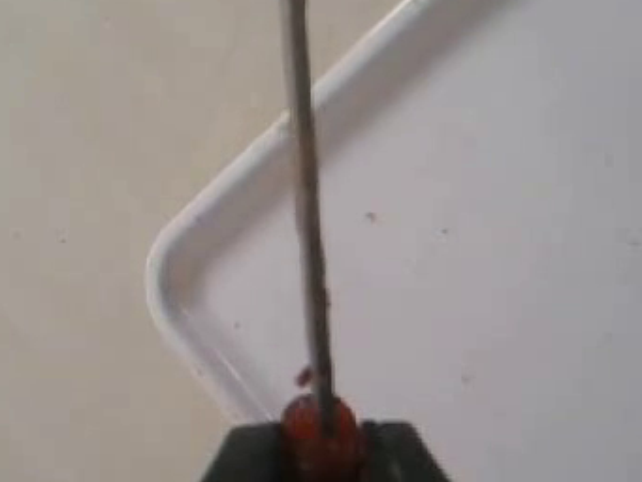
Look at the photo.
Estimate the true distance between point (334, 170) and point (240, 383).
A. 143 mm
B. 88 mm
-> B
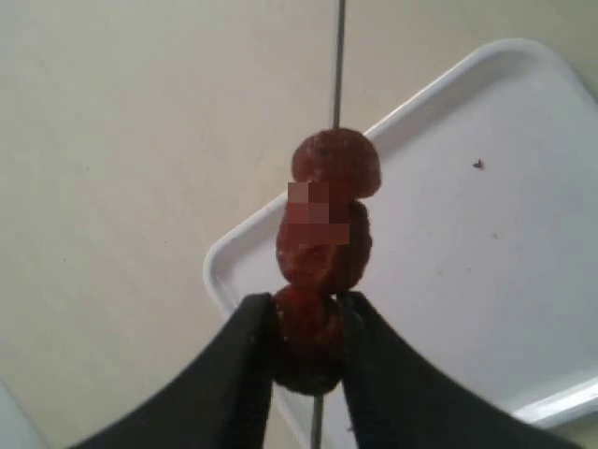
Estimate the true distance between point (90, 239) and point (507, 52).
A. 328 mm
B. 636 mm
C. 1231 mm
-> A
